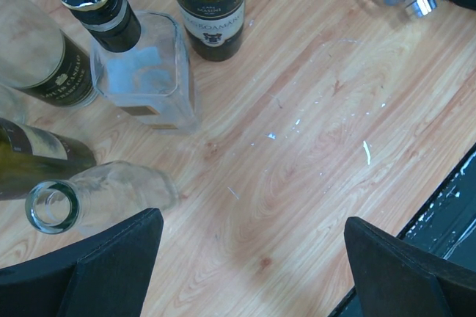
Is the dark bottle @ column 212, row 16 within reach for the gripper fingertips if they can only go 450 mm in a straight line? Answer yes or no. yes
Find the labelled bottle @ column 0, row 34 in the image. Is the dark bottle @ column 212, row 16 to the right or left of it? right
